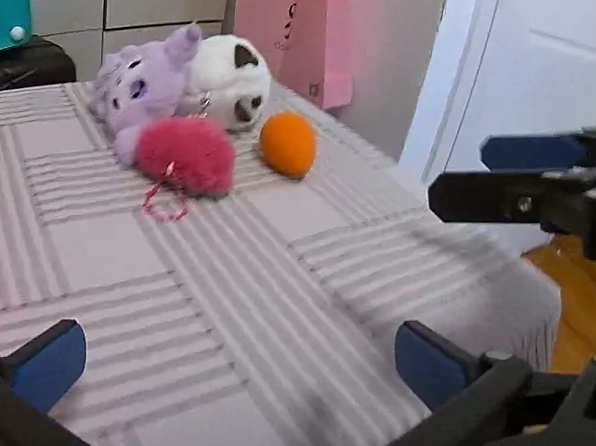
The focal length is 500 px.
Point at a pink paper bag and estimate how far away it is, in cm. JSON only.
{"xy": [292, 9], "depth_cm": 96.8}
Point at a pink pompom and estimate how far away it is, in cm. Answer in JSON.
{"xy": [199, 151], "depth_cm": 30.5}
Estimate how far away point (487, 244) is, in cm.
32.2
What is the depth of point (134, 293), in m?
0.238
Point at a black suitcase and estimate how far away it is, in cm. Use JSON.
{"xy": [35, 63], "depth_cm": 84.5}
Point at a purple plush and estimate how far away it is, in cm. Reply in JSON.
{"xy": [143, 81], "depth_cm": 33.9}
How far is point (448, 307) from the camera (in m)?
0.260
